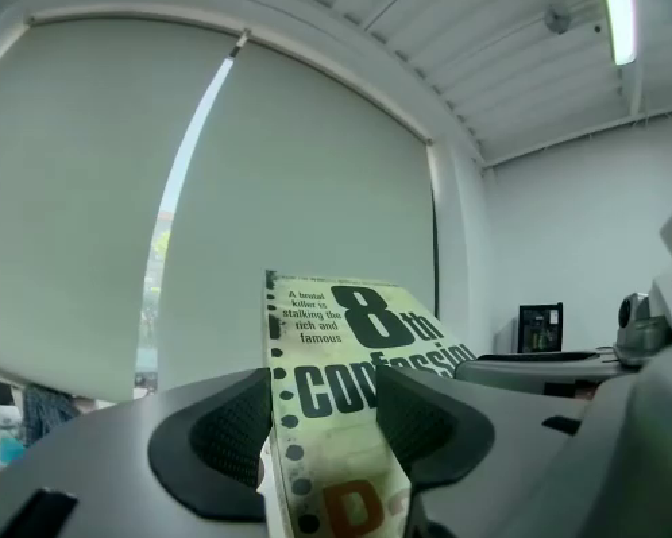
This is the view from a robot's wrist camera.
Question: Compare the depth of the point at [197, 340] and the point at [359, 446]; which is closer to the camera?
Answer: point at [359, 446]

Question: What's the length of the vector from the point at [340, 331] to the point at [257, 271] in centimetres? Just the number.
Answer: 71.4

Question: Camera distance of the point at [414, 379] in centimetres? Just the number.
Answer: 7.4

